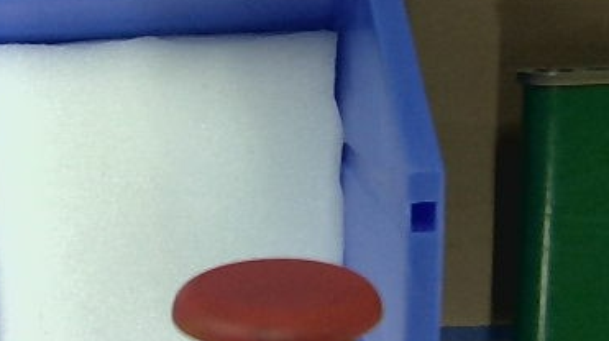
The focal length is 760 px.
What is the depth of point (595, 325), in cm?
33.0
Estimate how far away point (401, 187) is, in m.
0.251
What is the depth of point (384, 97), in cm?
27.0
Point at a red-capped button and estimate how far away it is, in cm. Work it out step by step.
Location: (271, 315)
Opposite edges: (173, 315), (380, 315)
Span in pixels = 380 - 173 = 207 px
Real span ≈ 3.9 cm
Distance from the camera = focal length · real span / span in pixels = 760 · 3.9 / 207 = 14.3 cm
